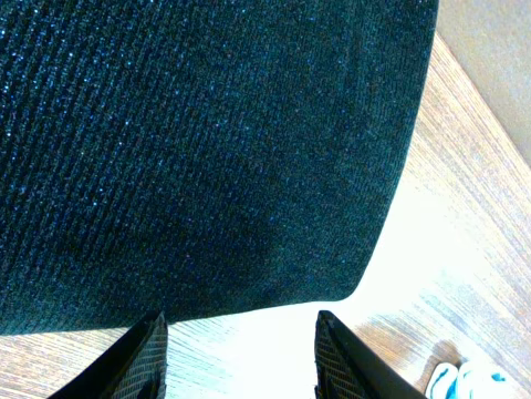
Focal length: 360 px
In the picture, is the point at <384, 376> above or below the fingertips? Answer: The point at <384, 376> appears below the fingertips in the picture.
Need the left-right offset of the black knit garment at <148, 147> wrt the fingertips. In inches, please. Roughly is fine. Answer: It's 1 inch to the left.
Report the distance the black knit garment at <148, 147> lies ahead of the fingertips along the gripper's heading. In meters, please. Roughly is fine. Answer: 0.03 meters forward.
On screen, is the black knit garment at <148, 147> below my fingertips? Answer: No.
